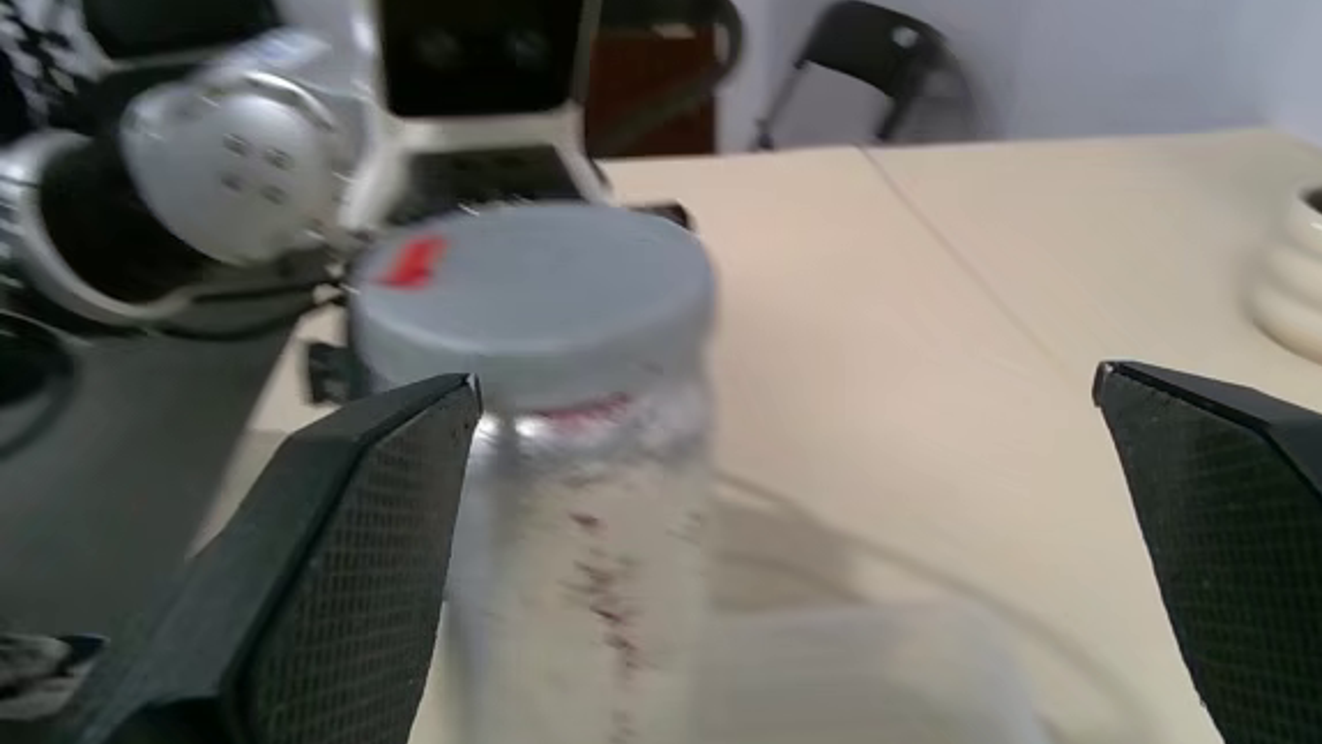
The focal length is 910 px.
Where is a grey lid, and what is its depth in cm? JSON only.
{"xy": [565, 305], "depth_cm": 11.9}
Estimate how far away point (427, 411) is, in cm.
8.7
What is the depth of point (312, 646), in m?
0.062
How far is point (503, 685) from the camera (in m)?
0.124
